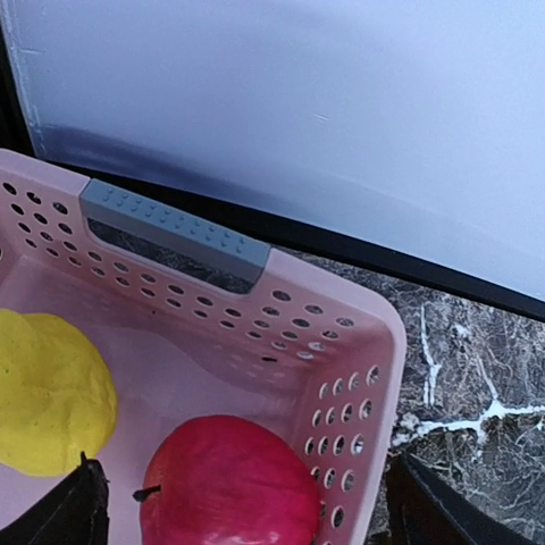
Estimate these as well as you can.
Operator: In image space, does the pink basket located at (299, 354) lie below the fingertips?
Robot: No.
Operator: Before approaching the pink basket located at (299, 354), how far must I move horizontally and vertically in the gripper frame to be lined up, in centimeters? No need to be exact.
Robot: 3 cm right and 3 cm down.
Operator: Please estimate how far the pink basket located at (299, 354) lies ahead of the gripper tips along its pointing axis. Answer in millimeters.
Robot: Approx. 104 mm.
